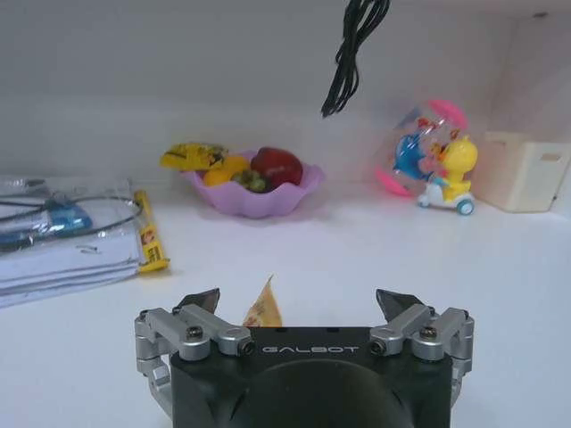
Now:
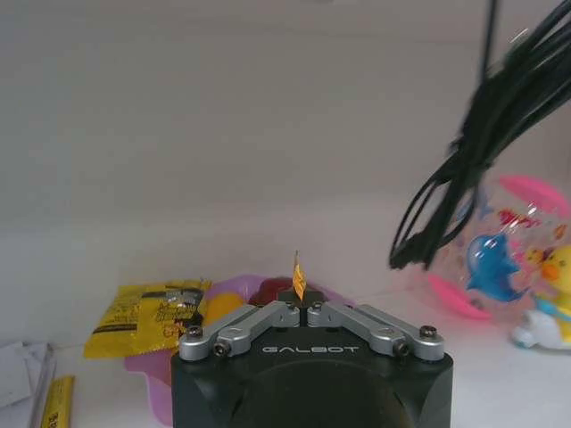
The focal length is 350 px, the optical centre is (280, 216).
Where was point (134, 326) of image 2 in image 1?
[185, 156]
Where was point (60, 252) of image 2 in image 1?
[138, 120]
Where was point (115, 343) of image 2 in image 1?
[174, 162]
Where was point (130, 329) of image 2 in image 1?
[183, 157]
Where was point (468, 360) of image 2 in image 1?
[383, 208]
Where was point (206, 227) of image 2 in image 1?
[227, 115]
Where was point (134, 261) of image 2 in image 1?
[181, 132]
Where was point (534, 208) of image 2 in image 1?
[443, 120]
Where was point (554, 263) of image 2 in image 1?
[444, 152]
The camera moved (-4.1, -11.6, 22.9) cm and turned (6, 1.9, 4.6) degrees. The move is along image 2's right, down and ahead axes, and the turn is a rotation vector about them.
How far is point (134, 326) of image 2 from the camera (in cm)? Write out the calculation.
Same point in image 1: (185, 156)
Lens distortion: small
Without the rotation = (185, 156) rotated by (-6, -1.9, -4.6) degrees = (171, 201)
Parallax in y = 201 − 326 = -125 px
Pixels from centre = 201 − 216 = -15 px
Depth = (focal length × move down − pixels from centre × move ahead) ÷ parallax = (350 × (-11.6) − (-15) × 22.9) ÷ (-125) = (-4060 − (-343.5)) ÷ (-125) = -3716.5 ÷ (-125) = 29.7 cm
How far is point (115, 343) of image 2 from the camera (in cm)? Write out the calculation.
Same point in image 1: (174, 162)
Lens distortion: small
Without the rotation = (174, 162) rotated by (-6, -1.9, -4.6) degrees = (160, 208)
Parallax in y = 208 − 343 = -135 px
Pixels from centre = 208 − 216 = -8 px
Depth = (focal length × move down − pixels from centre × move ahead) ÷ parallax = (350 × (-11.6) − (-8) × 22.9) ÷ (-135) = (-4060 − (-183.2)) ÷ (-135) = -3876.8 ÷ (-135) = 28.7 cm
